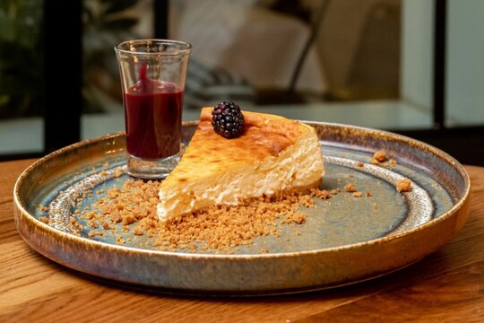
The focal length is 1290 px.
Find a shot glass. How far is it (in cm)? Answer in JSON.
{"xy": [152, 102], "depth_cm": 81.1}
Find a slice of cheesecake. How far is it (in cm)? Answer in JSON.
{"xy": [242, 165], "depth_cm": 76.4}
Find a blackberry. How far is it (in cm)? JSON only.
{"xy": [228, 119], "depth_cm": 79.1}
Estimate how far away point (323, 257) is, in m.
0.624
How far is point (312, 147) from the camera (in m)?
0.802
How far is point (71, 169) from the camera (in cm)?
80.6
